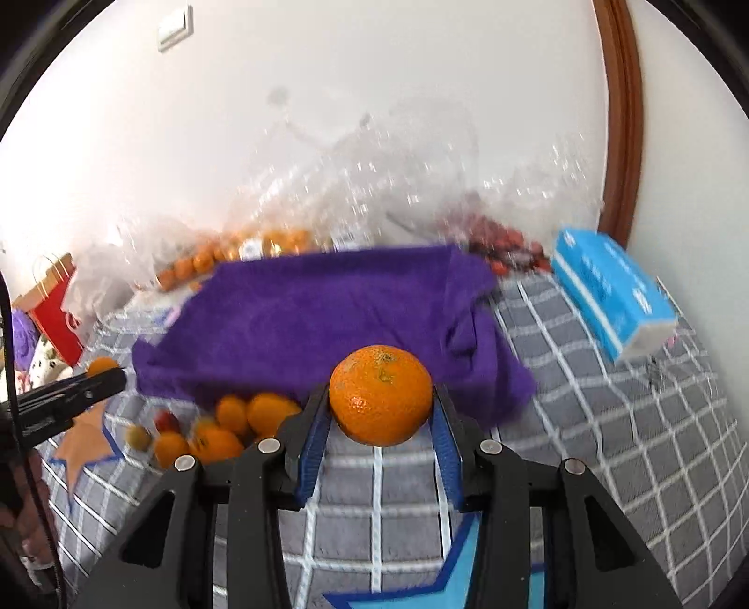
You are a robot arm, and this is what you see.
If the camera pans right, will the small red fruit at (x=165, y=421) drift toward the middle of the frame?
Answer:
No
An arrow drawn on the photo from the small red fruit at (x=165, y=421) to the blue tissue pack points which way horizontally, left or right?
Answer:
Right
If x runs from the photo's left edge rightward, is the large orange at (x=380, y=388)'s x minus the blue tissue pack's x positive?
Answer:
No
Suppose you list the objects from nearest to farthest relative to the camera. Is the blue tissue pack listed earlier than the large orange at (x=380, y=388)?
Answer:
No
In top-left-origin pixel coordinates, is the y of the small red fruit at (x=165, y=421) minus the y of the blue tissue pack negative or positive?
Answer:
Positive
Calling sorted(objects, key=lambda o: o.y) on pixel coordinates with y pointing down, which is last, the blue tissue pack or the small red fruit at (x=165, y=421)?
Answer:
The small red fruit
